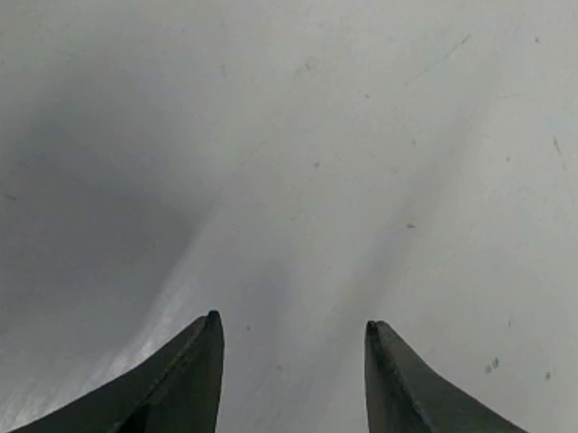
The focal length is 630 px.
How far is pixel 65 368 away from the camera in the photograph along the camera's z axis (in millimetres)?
199

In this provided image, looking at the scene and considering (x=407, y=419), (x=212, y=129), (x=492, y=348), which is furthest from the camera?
(x=492, y=348)

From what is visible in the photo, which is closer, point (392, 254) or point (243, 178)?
point (243, 178)

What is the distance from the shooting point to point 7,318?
190mm

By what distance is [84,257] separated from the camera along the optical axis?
200mm

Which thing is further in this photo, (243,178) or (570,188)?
(570,188)

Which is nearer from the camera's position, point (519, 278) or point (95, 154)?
point (95, 154)

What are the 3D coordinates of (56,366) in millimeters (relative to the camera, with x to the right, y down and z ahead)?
(-73, 47, 197)

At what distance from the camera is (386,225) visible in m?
0.253

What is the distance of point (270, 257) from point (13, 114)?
0.096m

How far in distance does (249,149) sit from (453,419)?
0.500 feet

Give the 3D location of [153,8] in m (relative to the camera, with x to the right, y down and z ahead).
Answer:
(-0.043, -0.066, 0.206)

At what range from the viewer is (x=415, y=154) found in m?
0.257

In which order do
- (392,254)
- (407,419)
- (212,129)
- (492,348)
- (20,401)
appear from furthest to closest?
(492,348), (392,254), (212,129), (20,401), (407,419)

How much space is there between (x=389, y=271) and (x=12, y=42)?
15.7 centimetres

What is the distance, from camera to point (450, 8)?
261mm

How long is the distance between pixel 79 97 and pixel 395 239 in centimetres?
13.1

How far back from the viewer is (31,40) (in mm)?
190

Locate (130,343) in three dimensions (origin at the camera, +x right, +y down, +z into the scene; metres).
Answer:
(-0.052, 0.042, 0.208)

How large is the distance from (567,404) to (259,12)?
0.810ft

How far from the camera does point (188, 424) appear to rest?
0.359ft

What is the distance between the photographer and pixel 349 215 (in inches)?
9.63

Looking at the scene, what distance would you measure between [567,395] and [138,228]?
0.238 m
